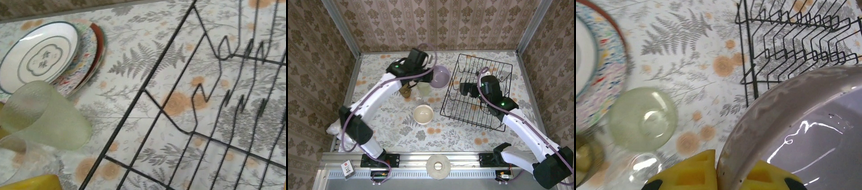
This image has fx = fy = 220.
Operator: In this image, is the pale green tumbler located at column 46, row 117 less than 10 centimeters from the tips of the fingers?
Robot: no
